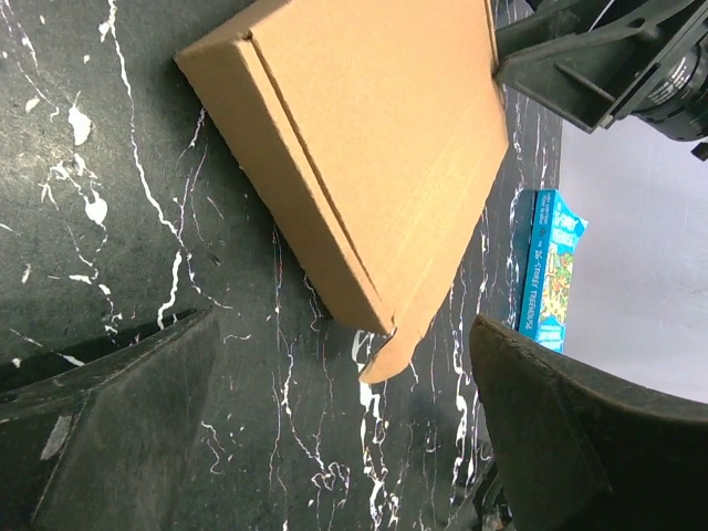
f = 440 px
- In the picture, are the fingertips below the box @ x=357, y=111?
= yes
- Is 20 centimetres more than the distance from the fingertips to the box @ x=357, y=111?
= yes
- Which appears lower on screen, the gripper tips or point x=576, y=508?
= point x=576, y=508
